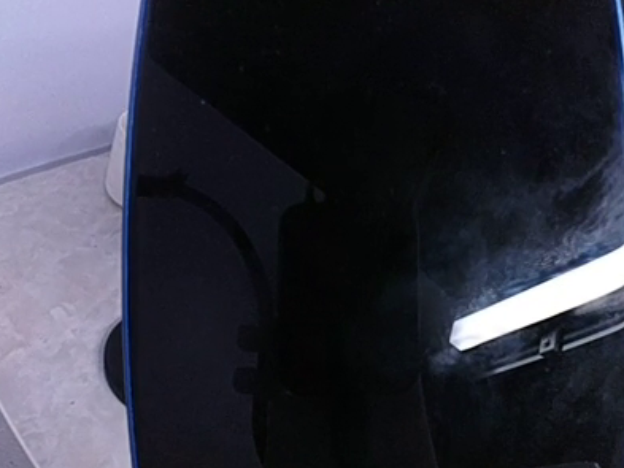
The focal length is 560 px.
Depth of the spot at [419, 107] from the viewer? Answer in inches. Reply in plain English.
In this image, the depth of the spot at [419, 107] is roughly 3 inches.
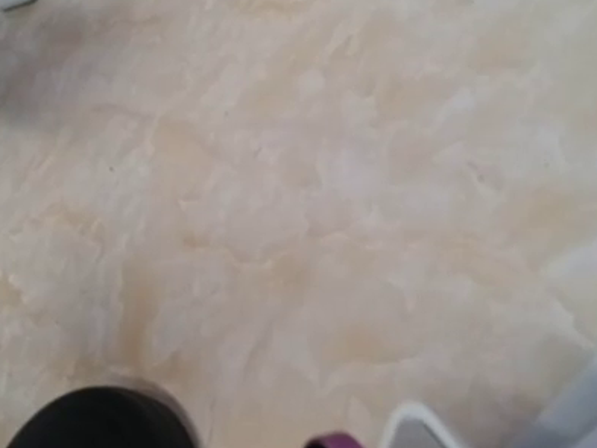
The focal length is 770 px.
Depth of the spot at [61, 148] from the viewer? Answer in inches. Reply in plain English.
In this image, the depth of the spot at [61, 148] is roughly 17 inches.
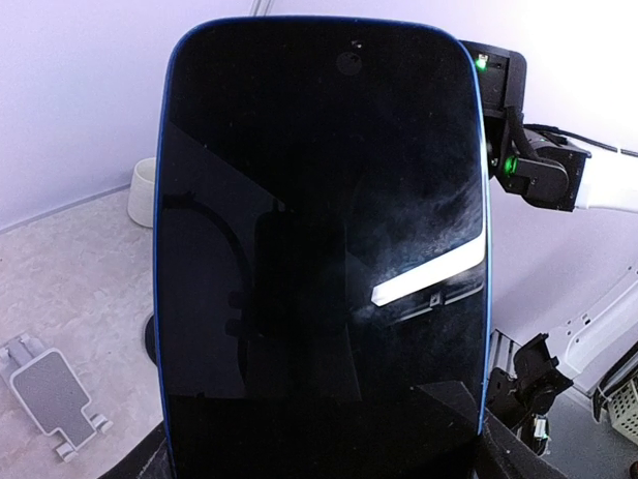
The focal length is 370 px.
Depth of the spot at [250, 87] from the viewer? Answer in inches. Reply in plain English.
In this image, the depth of the spot at [250, 87] is roughly 3 inches.
